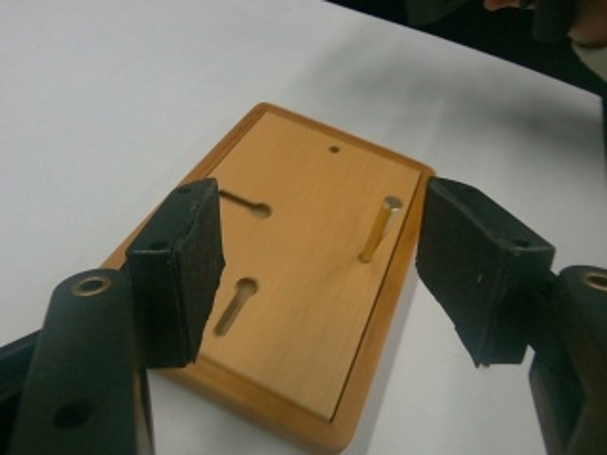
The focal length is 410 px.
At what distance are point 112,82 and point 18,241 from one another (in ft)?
0.473

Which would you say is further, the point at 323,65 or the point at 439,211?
the point at 323,65

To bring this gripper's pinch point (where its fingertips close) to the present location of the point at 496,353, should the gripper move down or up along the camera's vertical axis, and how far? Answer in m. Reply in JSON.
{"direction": "down", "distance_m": 0.030}

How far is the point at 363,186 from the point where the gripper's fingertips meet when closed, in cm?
13.0

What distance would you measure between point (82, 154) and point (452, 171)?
0.240 meters

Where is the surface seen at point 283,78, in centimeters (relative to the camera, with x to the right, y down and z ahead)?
(-1.6, -11.9, 32.8)

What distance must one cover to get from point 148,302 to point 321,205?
148 millimetres

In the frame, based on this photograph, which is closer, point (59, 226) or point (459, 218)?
point (459, 218)

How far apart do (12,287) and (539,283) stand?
20.5 centimetres

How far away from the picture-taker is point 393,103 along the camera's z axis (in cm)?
33.2

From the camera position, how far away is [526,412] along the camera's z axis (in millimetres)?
185

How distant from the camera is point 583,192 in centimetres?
29.6

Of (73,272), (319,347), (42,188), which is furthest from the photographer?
(42,188)

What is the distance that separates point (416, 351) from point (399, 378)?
1.7 centimetres

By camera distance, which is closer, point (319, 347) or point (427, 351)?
point (319, 347)

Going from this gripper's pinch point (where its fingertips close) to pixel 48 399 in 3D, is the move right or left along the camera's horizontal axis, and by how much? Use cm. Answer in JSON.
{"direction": "left", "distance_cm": 3.4}

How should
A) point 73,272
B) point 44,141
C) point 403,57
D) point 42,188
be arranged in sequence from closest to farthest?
point 73,272
point 42,188
point 44,141
point 403,57

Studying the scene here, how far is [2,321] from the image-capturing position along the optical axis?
0.172 meters

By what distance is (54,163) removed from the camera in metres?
0.232

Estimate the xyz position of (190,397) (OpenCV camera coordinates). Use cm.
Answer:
(-4.6, 6.9, 16.6)

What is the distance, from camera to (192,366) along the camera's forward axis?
6.07 inches

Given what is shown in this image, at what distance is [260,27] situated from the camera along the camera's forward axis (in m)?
0.377

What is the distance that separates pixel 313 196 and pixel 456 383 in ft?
0.373

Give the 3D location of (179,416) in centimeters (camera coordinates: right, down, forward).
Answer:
(-4.9, 7.4, 16.0)

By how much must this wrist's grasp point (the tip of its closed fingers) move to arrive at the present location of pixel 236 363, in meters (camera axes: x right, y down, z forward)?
(-0.029, 0.057, 0.050)

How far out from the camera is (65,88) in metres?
0.277

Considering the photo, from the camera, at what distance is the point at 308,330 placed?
17.1cm
